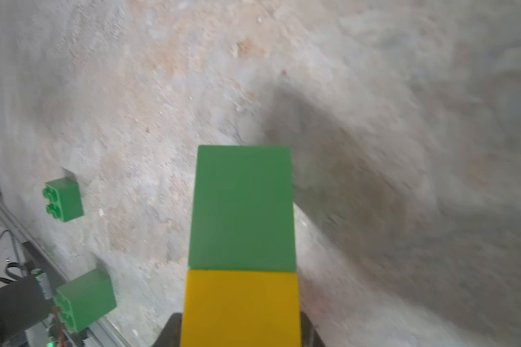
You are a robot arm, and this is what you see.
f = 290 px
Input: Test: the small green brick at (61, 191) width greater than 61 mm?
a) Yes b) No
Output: b
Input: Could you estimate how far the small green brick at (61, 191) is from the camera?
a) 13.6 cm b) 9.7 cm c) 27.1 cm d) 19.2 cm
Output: c
